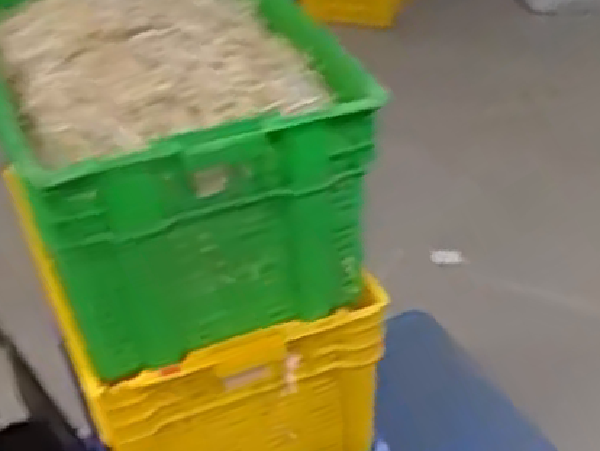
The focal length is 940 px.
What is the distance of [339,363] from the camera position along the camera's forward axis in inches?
51.15

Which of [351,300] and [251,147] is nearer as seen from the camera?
[251,147]

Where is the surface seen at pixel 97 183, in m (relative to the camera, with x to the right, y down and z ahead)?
(-0.206, -0.041, 0.995)

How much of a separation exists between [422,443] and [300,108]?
100.2cm

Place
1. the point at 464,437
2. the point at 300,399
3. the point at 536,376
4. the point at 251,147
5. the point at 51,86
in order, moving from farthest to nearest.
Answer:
the point at 536,376
the point at 464,437
the point at 300,399
the point at 51,86
the point at 251,147

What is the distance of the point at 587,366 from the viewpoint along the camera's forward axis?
238.9cm

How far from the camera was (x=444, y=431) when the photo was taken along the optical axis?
1.89m

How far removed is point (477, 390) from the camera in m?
1.96

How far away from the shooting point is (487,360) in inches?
97.39

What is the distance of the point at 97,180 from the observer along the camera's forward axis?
99.2 centimetres

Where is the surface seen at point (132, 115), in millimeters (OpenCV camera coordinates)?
(-184, -120, 1079)

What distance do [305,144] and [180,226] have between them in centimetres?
16.8

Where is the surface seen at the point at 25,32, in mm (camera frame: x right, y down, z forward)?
(-338, -236, 1234)

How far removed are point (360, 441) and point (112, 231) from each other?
57.4cm

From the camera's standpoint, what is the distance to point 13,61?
121.6cm

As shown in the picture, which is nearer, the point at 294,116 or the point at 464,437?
the point at 294,116

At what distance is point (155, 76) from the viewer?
1127mm

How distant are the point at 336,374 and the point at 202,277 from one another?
0.954 feet

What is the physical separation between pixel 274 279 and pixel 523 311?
1499mm

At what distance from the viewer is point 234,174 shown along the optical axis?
1.06 metres

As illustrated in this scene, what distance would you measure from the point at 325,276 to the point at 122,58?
35.9cm

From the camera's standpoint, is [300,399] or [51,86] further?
[300,399]

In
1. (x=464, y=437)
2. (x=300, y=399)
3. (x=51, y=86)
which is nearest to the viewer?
(x=51, y=86)
